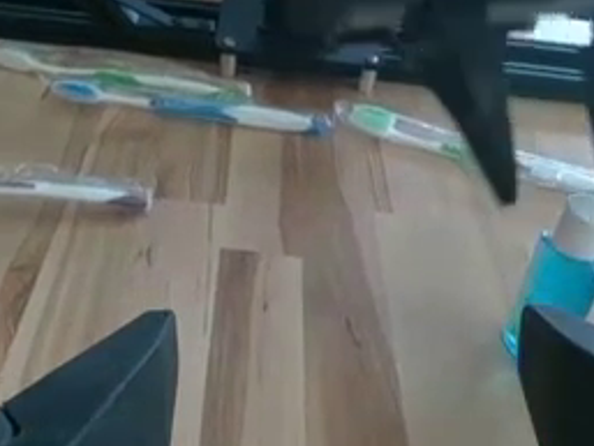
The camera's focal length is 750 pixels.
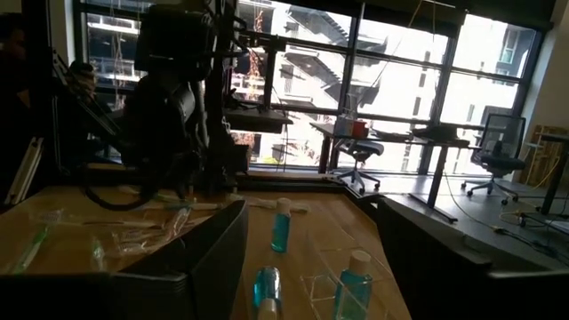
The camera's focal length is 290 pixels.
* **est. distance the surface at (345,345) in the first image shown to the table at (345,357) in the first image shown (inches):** 0.3
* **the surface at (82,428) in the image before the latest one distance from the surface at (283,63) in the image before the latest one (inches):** 20.7
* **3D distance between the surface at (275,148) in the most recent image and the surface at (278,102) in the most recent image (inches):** 23.1
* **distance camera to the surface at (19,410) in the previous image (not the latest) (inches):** 2.9
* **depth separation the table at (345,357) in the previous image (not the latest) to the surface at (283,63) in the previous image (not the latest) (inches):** 8.6
